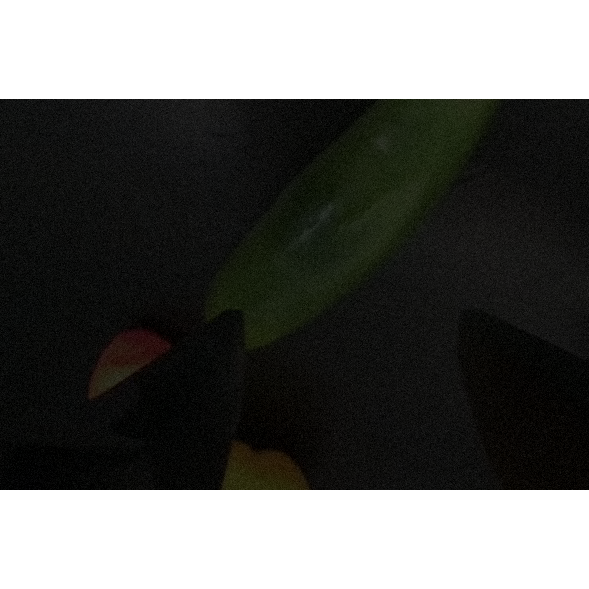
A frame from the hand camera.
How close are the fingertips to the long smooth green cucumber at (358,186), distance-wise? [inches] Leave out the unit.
3.5
